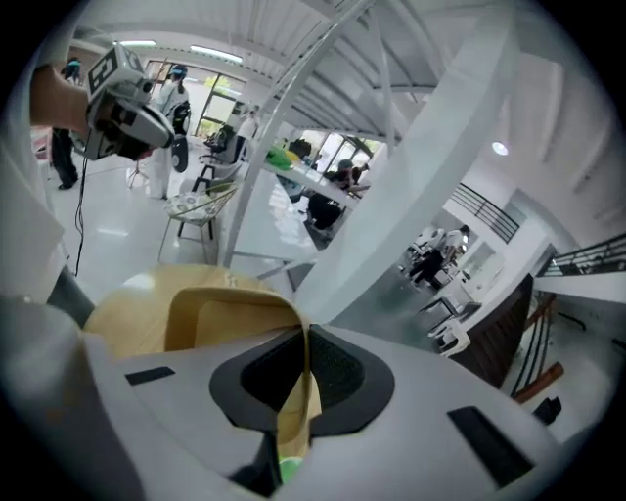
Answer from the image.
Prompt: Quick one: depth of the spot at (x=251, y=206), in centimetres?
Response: about 101.6 cm

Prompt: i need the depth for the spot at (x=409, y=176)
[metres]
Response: about 0.443 m

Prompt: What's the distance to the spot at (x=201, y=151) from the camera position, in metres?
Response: about 2.593 m

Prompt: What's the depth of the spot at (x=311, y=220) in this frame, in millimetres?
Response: about 2169 mm

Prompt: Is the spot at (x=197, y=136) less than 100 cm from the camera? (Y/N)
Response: N

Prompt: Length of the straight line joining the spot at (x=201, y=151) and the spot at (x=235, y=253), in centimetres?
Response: about 381.3 cm

